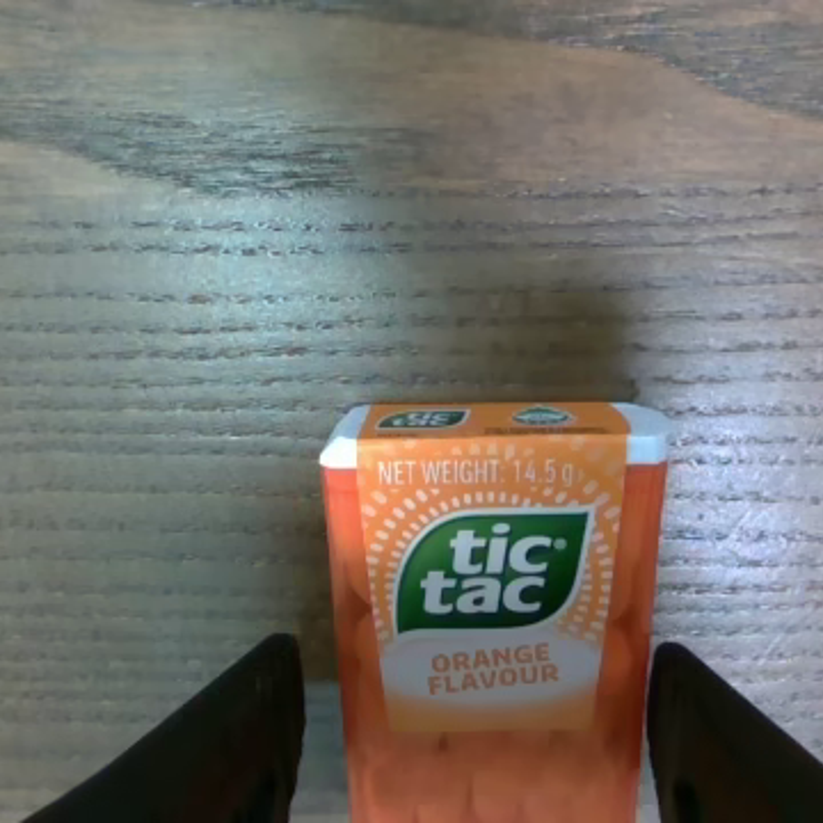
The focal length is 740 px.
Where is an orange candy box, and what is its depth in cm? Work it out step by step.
Pixel: (492, 499)
Edge pixels: (334, 612), (650, 612)
Span in pixels = 650 - 334 = 316 px
Actual span ~ 3.5 cm
Depth = focal length * actual span / span in pixels = 740 * 3.5 / 316 = 8.2 cm
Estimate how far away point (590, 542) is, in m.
0.080
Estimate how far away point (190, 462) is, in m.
0.095
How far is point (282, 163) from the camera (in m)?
0.086
